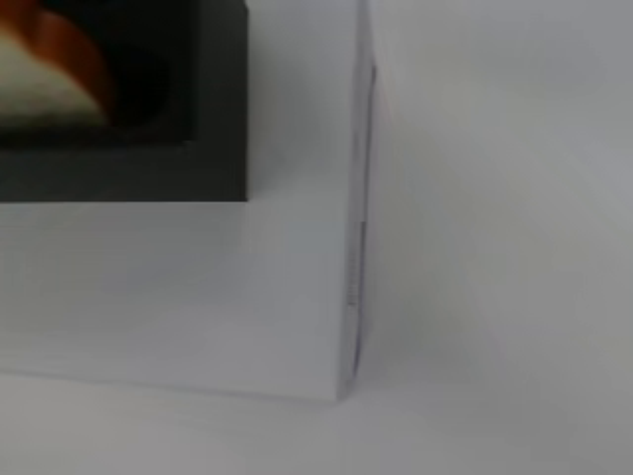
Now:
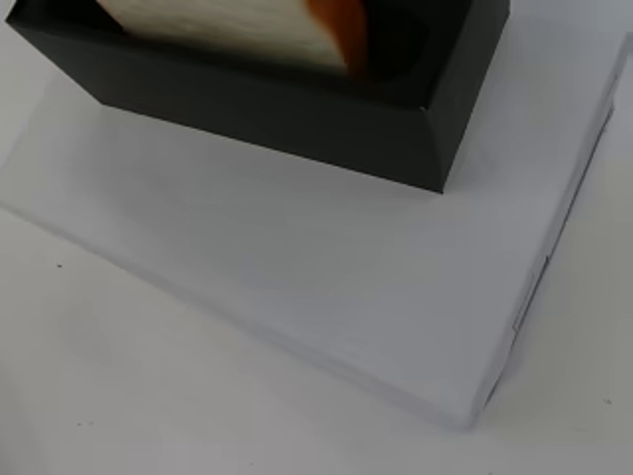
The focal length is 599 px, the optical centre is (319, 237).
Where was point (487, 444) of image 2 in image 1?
[369, 398]
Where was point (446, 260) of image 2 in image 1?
[271, 260]
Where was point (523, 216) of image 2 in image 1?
[325, 199]
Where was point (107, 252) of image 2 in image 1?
out of view
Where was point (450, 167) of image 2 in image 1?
[246, 174]
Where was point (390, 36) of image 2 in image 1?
[140, 74]
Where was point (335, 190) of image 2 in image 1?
[147, 228]
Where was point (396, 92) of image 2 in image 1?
[161, 131]
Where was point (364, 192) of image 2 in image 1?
[176, 221]
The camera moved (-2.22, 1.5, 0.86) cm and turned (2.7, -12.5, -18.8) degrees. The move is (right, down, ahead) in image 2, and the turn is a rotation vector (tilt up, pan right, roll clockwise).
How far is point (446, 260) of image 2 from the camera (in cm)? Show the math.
Match in image 1: (271, 260)
Lens distortion: small
Corrected for the turn = (271, 260) rotated by (-2.7, 12.5, 18.8) degrees = (390, 293)
Parallax in x = 390 - 446 = -56 px
Pixels from centre = 390 - 319 = 71 px
Depth = (focal length × move right - pixels from centre × move ahead) / parallax = (599 × (-2.22) - 71 × 0.86) / (-56) = (-1329.78 - 61.06) / (-56) = -1390.84 / (-56) = 24.8 cm
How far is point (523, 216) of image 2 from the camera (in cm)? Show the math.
Match in image 1: (325, 199)
Lens distortion: small
Corrected for the turn = (325, 199) rotated by (-2.7, 12.5, 18.8) degrees = (463, 252)
Parallax in x = 463 - 523 = -60 px
Pixels from centre = 463 - 319 = 144 px
Depth = (focal length × move right - pixels from centre × move ahead) / parallax = (599 × (-2.22) - 144 × 0.86) / (-60) = (-1329.78 - 123.84) / (-60) = -1453.62 / (-60) = 24.2 cm
